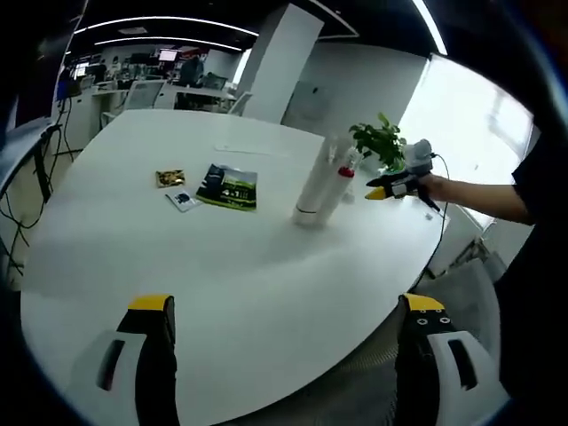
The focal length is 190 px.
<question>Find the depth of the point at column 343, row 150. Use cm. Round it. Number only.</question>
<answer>29</answer>
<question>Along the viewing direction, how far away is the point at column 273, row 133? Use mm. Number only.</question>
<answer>906</answer>
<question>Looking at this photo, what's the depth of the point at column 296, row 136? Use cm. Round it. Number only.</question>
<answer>106</answer>
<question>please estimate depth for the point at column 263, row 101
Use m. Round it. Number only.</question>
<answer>2.62</answer>
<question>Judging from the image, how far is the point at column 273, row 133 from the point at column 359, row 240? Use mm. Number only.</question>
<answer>733</answer>
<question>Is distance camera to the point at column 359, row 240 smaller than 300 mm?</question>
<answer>no</answer>
